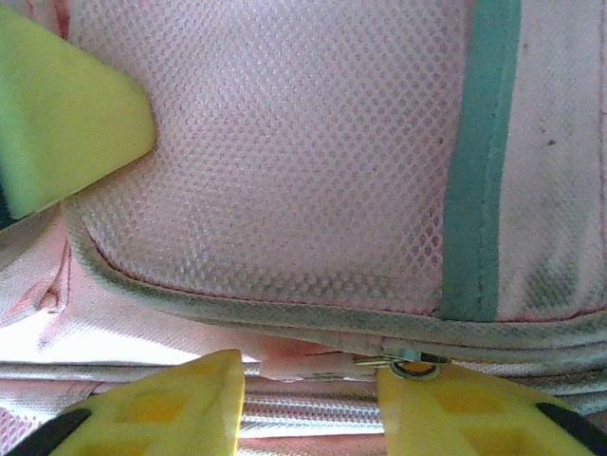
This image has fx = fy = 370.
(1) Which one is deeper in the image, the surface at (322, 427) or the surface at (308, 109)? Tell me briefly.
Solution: The surface at (322, 427) is further.
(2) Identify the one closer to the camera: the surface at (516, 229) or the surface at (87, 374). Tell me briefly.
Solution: The surface at (516, 229) is the nearer one.
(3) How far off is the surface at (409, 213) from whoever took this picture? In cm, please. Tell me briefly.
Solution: 6.8 centimetres from the camera.
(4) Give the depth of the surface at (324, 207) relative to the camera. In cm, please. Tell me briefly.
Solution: Around 7.1 centimetres.
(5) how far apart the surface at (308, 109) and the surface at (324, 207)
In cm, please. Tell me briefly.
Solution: roughly 2.0 centimetres
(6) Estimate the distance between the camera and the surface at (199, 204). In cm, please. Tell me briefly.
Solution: It's roughly 7.5 centimetres from the lens.
